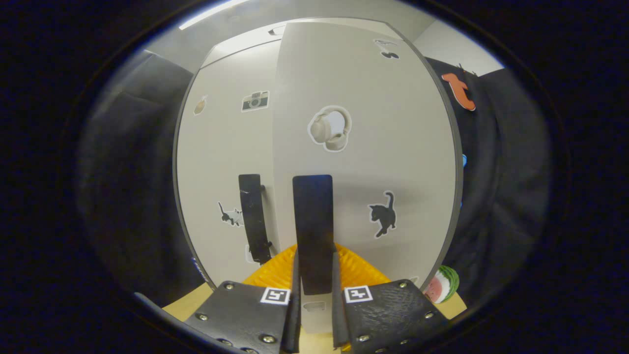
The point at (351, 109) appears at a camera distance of 17.2 cm.
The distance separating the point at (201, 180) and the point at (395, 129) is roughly 37.8 cm.
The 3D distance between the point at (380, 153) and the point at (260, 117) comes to 20.7 cm.
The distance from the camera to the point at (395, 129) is 17.5 cm.
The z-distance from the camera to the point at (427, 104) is 16.1 cm.
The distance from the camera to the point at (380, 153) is 18.3 cm.
